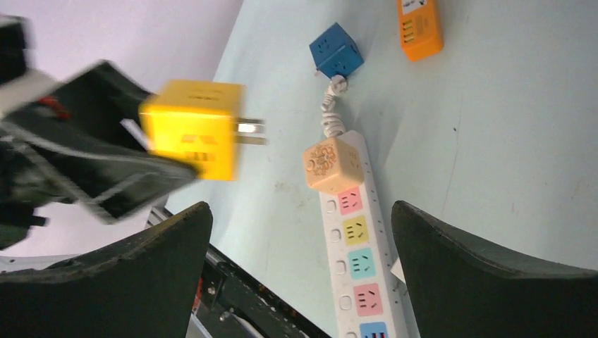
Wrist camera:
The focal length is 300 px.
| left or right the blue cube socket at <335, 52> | right |
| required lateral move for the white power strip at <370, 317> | right |
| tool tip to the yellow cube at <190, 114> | 10 centimeters |
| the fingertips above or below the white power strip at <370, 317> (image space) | above |
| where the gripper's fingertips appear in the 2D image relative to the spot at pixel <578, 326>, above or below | above |
